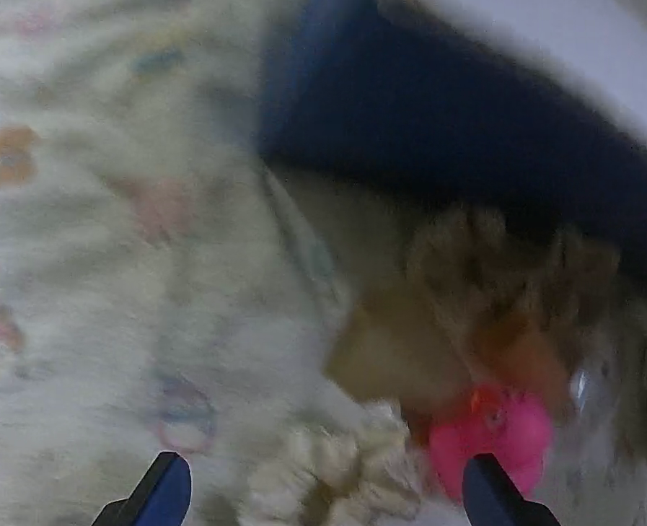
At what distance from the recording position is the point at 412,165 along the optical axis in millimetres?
127

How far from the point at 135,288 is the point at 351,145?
80 millimetres

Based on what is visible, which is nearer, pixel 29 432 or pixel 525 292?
pixel 29 432

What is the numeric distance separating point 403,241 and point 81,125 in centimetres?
12.7

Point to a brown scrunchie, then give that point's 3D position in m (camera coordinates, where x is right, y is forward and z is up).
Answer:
(489, 281), at (0.062, 0.158, -0.005)

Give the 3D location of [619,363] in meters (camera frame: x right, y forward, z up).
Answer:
(0.152, 0.187, -0.045)

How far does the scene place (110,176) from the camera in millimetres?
140

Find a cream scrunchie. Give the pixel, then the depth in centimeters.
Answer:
(324, 502), 10.6 centimeters

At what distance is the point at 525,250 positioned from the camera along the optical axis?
15.1cm

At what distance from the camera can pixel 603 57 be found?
20.5 centimetres

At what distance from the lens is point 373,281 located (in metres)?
0.157

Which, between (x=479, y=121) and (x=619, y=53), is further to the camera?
(x=619, y=53)

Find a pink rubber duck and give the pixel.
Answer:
(497, 430)

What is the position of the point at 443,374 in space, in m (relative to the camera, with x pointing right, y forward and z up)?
(0.043, 0.152, -0.039)

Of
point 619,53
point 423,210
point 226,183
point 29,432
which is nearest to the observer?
point 29,432

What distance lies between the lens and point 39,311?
12.3cm

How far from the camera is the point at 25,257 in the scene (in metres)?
0.125

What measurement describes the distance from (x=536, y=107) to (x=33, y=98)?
167 mm

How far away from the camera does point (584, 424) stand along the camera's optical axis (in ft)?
0.562

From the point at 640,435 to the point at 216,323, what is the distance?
0.222m
